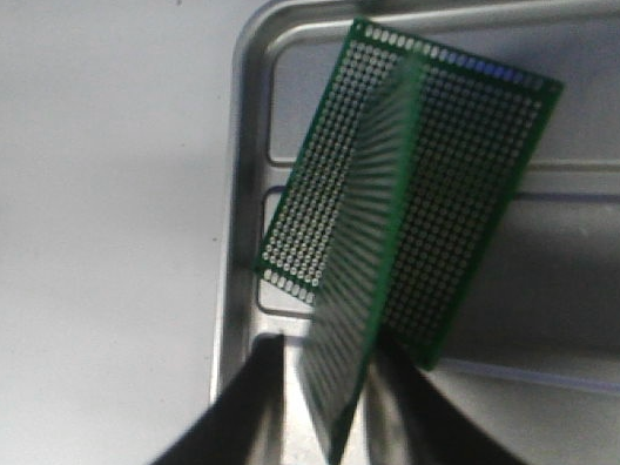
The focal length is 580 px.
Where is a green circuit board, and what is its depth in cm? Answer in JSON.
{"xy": [369, 269], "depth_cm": 10.9}
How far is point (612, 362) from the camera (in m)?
0.139
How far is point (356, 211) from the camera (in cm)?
13.9
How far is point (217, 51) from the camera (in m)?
0.192
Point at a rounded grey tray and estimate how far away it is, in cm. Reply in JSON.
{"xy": [248, 92], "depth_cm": 17.8}
